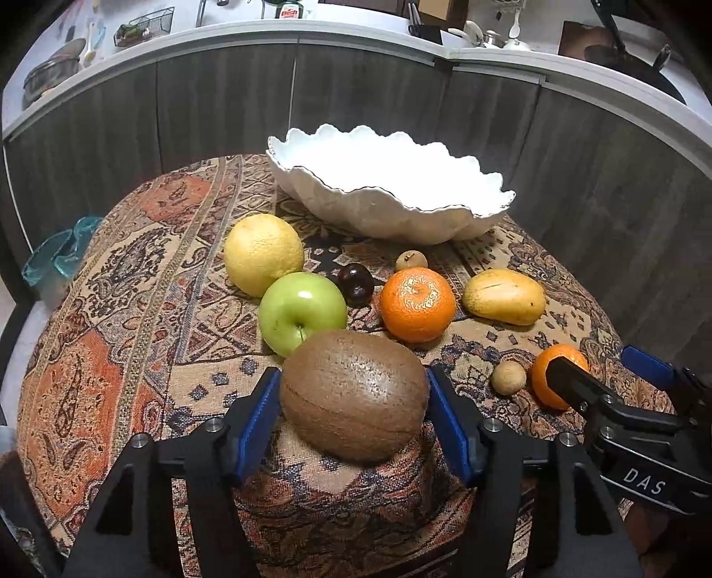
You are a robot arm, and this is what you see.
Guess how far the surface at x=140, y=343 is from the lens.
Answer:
About 13.5cm.
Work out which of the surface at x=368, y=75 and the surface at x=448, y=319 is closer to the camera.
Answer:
The surface at x=448, y=319 is nearer the lens.
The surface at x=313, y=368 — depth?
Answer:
The camera is 9.9cm from the surface at x=313, y=368.
